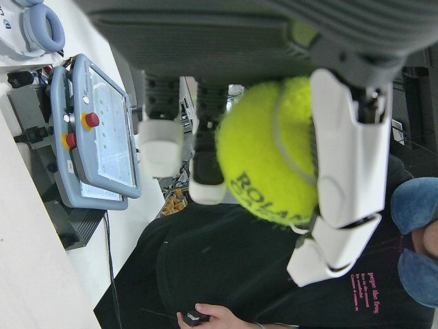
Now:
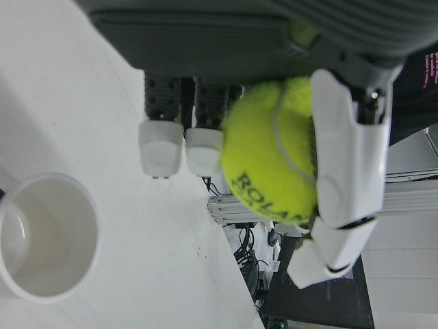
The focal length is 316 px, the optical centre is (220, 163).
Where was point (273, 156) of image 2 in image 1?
moved
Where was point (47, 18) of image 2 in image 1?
out of view
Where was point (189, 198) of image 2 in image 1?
out of view
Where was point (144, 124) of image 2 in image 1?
moved
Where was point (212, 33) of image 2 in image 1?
on the gripper
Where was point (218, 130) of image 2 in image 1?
moved
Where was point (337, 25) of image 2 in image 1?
on the gripper
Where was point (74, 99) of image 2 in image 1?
out of view
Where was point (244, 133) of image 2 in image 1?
moved
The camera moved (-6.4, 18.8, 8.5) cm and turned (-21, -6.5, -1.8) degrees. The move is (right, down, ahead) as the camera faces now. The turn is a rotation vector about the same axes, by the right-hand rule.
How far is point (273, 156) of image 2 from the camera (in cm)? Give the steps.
In image 1: it moved, so can't triangulate
Estimated depth ≈ 10.6 cm
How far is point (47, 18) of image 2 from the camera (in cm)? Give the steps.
In image 1: out of view, so can't triangulate
Estimated depth ≈ 35.4 cm
